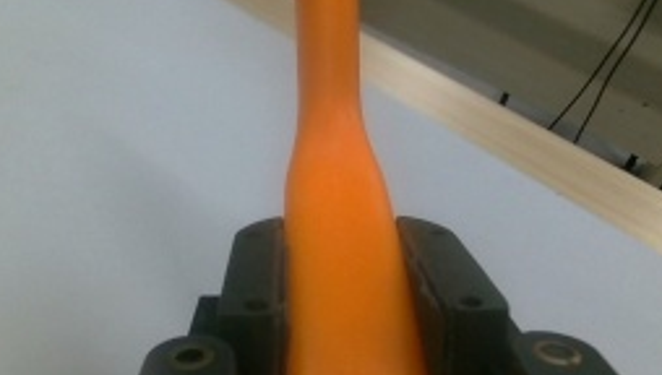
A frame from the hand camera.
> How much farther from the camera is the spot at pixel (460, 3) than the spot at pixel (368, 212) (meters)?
roughly 1.235 m
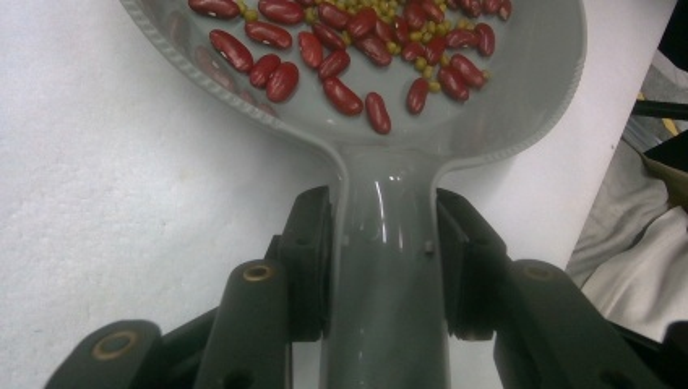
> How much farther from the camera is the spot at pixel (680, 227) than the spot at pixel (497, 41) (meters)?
roughly 0.150 m
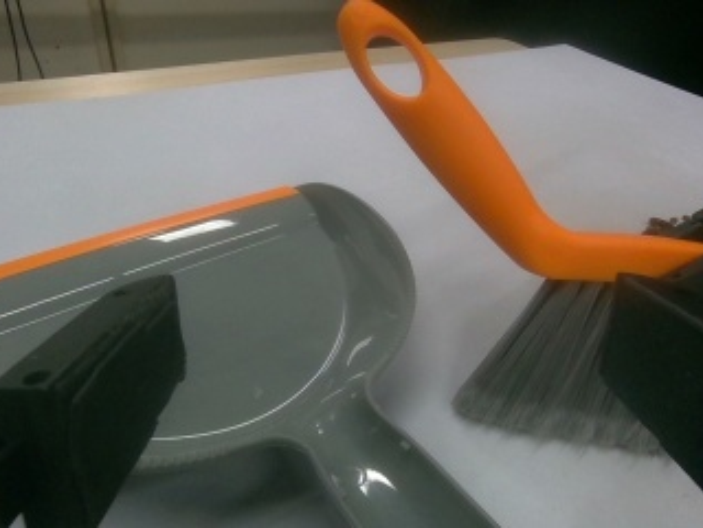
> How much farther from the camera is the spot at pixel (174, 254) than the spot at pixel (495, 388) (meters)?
roughly 0.036 m
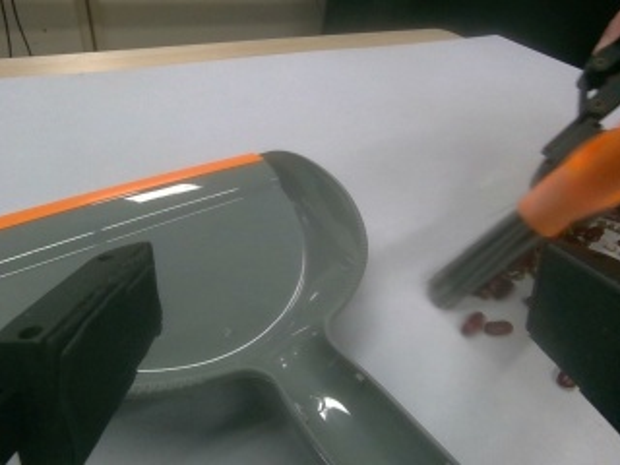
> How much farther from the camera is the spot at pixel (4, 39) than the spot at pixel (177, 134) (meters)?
roughly 0.808 m
